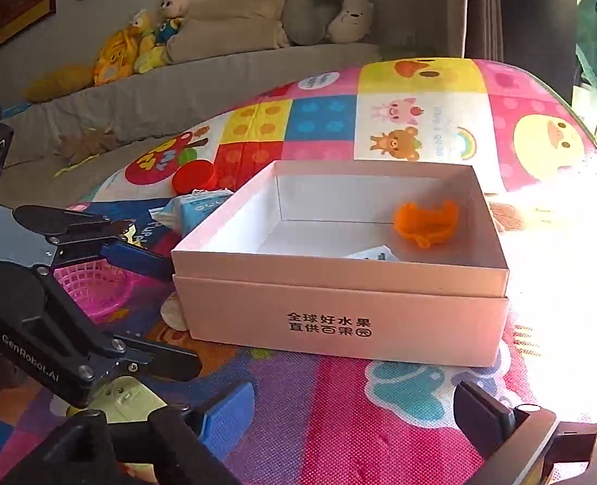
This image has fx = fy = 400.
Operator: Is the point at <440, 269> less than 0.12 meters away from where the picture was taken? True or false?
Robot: False
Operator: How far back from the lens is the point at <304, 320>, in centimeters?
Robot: 23.3 centimeters
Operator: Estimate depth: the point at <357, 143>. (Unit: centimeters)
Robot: 55.2 centimeters
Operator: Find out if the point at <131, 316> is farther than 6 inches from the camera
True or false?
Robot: True
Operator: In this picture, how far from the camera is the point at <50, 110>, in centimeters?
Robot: 165.0 centimeters
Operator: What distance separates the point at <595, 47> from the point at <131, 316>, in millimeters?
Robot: 1573 millimeters
